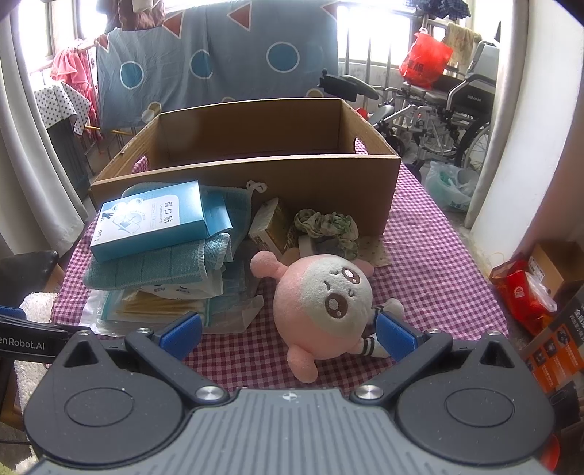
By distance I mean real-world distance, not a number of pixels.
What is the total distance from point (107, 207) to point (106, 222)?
0.028m

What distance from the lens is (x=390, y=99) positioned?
4.330 feet

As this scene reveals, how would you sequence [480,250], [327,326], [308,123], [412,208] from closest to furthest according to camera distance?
[327,326]
[412,208]
[308,123]
[480,250]

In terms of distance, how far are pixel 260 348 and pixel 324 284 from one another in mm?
95

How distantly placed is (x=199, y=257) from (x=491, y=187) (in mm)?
1140

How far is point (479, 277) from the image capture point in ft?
0.987

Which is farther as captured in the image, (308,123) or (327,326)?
(308,123)

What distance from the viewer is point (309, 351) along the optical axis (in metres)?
0.210

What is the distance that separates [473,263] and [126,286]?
416 millimetres

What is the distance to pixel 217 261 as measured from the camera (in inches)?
8.83

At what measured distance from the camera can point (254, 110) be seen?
469 mm

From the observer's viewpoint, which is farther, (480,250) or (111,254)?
(480,250)

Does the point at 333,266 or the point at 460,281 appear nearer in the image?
the point at 333,266

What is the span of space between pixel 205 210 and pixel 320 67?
1.683 metres

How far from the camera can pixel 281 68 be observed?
1.475 metres

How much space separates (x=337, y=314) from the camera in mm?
204

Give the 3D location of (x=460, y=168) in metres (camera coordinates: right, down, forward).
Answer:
(0.823, -0.387, 1.092)

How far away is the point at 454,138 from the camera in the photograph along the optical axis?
103.3 cm

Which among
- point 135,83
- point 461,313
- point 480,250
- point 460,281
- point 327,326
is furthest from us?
point 135,83

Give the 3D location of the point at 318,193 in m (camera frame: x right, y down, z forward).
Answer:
(0.031, -0.061, 0.294)

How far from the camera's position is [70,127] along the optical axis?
1.059 m

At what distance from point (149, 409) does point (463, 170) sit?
141.3 centimetres

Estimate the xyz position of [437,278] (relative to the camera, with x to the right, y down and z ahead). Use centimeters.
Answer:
(18.6, 3.7, 30.6)
